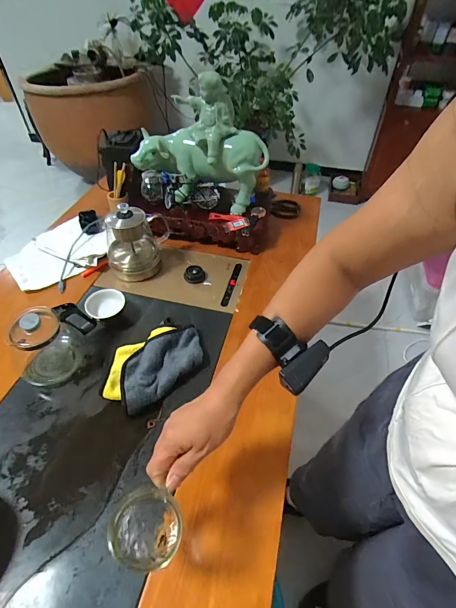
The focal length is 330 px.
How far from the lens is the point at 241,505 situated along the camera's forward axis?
20.00 inches

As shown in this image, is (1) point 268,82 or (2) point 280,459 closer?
(2) point 280,459

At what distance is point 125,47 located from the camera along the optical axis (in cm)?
214.7

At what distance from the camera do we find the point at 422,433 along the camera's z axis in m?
0.332

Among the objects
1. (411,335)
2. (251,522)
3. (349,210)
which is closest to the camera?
(251,522)

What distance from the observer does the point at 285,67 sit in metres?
2.038

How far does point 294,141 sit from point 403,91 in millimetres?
756

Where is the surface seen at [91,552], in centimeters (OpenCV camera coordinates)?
(-19.2, 34.7, 46.3)

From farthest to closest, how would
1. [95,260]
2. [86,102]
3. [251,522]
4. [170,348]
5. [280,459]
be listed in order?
1. [86,102]
2. [95,260]
3. [170,348]
4. [280,459]
5. [251,522]

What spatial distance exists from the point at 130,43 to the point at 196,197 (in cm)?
190.2

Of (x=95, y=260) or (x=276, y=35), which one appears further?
(x=276, y=35)

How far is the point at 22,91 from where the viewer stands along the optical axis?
6.601 feet

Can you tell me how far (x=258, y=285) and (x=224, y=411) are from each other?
1.605 feet

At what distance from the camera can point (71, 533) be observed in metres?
0.479

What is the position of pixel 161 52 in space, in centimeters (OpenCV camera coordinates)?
(-41.0, -155.9, 205.7)

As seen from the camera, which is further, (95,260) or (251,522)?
(95,260)

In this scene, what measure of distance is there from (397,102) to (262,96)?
892 mm

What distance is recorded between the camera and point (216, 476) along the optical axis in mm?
527

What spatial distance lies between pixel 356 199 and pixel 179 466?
267.5cm

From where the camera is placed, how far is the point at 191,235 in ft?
3.040

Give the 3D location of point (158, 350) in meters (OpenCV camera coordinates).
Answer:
(-0.134, 0.089, 0.640)

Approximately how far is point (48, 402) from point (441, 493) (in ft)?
2.009

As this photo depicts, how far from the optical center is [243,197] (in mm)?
880
